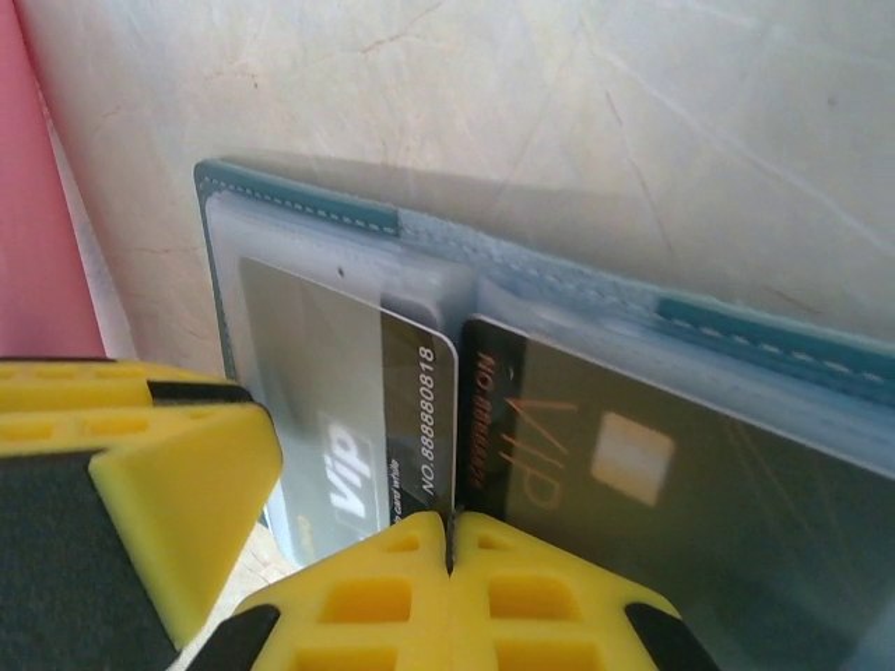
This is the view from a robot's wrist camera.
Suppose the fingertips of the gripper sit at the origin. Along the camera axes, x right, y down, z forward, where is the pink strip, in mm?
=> (-107, -76, 51)
